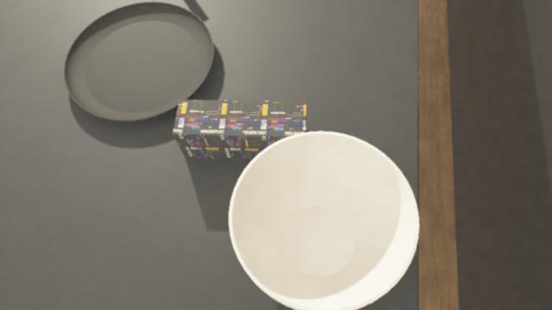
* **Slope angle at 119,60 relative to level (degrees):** 0
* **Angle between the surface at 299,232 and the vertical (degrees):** 90
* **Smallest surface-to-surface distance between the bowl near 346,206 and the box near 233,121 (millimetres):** 16
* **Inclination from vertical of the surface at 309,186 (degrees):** 42
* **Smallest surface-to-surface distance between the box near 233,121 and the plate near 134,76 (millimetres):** 24
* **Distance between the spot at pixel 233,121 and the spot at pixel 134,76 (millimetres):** 209
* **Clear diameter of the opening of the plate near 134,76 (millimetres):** 219
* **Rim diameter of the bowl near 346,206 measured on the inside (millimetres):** 182
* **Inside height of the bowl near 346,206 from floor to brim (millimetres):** 98
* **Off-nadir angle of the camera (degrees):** 27
